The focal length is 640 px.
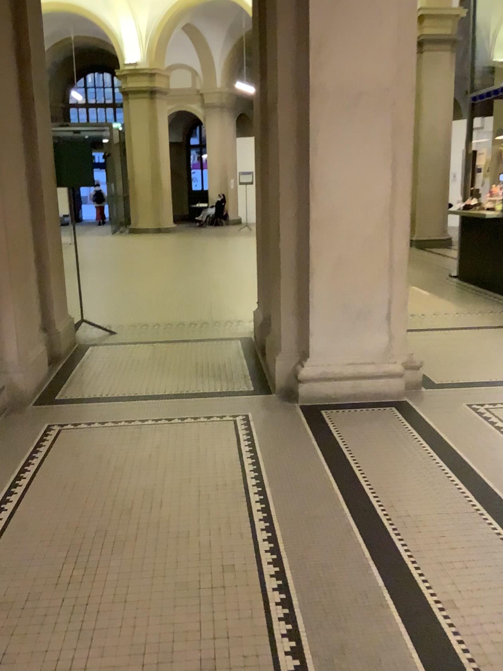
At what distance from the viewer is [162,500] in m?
2.93

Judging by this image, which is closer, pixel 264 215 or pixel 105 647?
pixel 105 647

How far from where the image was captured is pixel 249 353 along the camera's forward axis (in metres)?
4.99

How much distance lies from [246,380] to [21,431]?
158cm

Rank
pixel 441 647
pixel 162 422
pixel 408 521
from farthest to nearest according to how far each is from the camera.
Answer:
pixel 162 422, pixel 408 521, pixel 441 647

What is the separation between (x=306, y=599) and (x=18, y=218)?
3.29 m

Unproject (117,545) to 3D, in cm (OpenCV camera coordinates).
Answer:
(-53, 84, 257)

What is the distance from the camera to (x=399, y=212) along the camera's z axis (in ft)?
13.7

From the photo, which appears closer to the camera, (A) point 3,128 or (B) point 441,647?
(B) point 441,647

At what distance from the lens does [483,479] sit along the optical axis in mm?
3045

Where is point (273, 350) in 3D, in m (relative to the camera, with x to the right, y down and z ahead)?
(0.16, 0.11, 4.64)

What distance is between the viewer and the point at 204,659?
6.42ft

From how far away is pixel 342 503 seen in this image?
9.38 ft

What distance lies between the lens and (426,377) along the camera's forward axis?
452cm

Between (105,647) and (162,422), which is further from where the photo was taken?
(162,422)

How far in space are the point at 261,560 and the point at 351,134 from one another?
2.61m

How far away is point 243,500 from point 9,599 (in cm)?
106

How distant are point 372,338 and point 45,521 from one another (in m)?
2.37

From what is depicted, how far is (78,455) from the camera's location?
343cm

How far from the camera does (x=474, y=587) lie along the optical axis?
225cm

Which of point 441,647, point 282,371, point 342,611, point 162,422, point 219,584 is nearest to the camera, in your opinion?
point 441,647

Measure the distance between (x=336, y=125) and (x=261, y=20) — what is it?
1054 mm

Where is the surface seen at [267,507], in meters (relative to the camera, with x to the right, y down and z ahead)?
(0.07, 0.76, 2.85)
